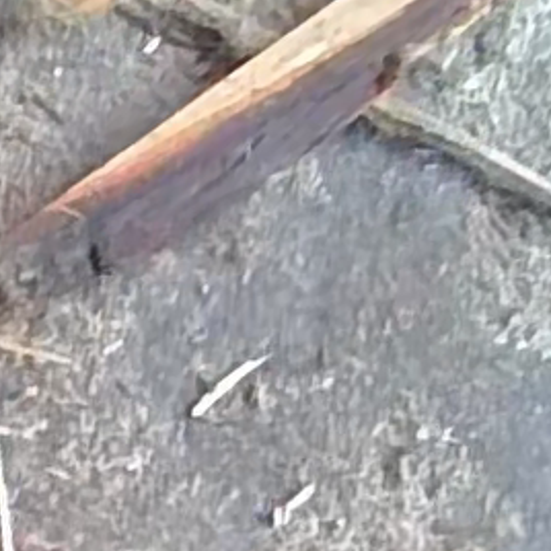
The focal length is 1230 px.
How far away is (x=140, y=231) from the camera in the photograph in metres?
0.554

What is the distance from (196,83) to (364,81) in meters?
0.085

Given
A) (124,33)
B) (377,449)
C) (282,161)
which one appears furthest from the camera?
(124,33)

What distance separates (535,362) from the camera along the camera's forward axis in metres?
0.545

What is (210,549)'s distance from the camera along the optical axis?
20.09 inches

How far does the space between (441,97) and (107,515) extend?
255 mm

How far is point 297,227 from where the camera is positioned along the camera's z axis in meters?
0.577

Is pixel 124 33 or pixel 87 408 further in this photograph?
pixel 124 33

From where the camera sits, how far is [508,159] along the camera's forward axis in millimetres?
594

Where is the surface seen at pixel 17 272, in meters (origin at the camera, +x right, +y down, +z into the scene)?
(-0.112, -0.001, 0.534)

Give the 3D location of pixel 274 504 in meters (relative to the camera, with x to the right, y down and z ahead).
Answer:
(-0.001, 0.094, 0.515)

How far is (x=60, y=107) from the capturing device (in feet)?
2.025

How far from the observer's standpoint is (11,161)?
0.604 metres

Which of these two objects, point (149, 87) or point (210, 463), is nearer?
point (210, 463)

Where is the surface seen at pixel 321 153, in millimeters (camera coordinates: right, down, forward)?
(22, -58, 585)

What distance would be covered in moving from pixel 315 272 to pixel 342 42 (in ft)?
0.384

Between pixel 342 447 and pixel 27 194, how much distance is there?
19.5cm

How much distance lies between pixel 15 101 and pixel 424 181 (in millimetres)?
210

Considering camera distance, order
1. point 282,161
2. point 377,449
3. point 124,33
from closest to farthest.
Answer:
point 377,449
point 282,161
point 124,33

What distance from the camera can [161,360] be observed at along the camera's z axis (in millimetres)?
549

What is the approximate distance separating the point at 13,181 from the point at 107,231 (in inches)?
3.13

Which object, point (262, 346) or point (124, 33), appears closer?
point (262, 346)

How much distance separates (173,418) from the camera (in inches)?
21.17
